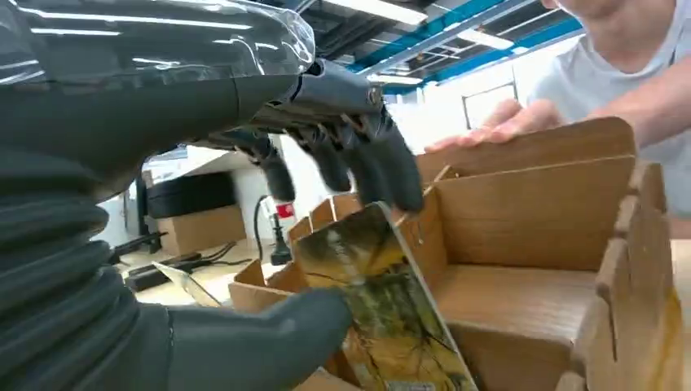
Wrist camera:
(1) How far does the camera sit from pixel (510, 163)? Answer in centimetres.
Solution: 19.8 centimetres.
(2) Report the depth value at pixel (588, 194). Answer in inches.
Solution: 6.1 inches.
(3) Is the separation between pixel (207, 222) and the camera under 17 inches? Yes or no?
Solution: No.
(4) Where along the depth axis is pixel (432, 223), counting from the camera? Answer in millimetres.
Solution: 208 millimetres.
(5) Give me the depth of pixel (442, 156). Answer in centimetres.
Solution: 23.1 centimetres.
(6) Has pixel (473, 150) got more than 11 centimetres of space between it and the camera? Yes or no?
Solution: Yes.
